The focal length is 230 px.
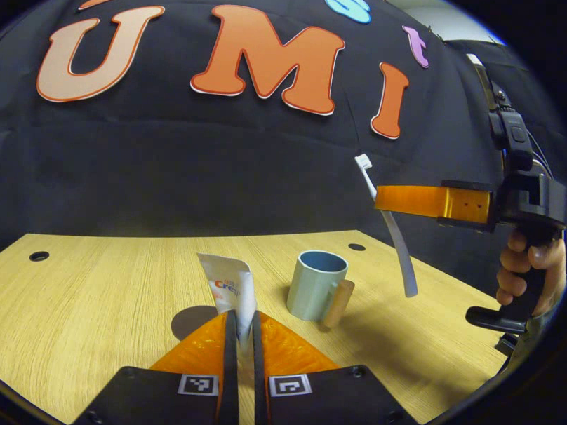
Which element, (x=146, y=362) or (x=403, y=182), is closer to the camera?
(x=146, y=362)

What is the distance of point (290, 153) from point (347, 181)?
0.237m

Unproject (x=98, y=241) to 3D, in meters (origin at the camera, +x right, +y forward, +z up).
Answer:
(-0.466, 0.425, -0.084)

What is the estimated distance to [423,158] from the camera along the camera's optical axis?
0.795 m

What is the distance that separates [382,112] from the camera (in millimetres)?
641

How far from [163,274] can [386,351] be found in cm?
43.9

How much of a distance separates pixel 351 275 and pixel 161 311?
0.401 meters

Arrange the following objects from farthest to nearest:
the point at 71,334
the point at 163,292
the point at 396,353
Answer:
the point at 163,292, the point at 396,353, the point at 71,334

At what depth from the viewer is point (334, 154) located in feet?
2.092

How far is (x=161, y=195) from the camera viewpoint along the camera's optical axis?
480 mm

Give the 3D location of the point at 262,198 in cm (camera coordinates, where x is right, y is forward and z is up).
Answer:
(-5.5, 60.4, 4.2)

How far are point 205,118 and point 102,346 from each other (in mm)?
525

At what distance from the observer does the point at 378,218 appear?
2.745 ft

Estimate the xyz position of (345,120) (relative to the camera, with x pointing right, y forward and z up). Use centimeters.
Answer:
(19.5, 59.9, 30.6)

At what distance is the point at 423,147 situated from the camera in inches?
30.67

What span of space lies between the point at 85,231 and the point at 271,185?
53.3 cm

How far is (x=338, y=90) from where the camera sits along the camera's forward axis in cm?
54.2

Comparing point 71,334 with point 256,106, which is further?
point 256,106

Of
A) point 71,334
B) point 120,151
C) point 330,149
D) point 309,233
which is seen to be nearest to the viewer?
point 71,334

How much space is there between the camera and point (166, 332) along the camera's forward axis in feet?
0.777

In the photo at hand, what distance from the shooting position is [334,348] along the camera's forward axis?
26.2cm

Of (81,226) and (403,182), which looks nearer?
(81,226)

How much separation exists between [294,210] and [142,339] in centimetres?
54.3
